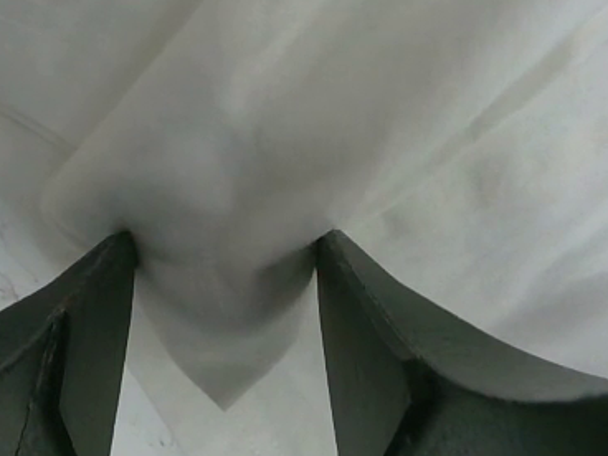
In this image, the depth of the white t-shirt @ (352,15) is roughly 132 mm.
The distance from the camera to the point at (294,70) comes out to 135 mm.
The z-distance from the camera to the point at (501,45) is 134 mm.
Of the point at (265,448) and the point at (329,171), nearest the camera position is the point at (329,171).
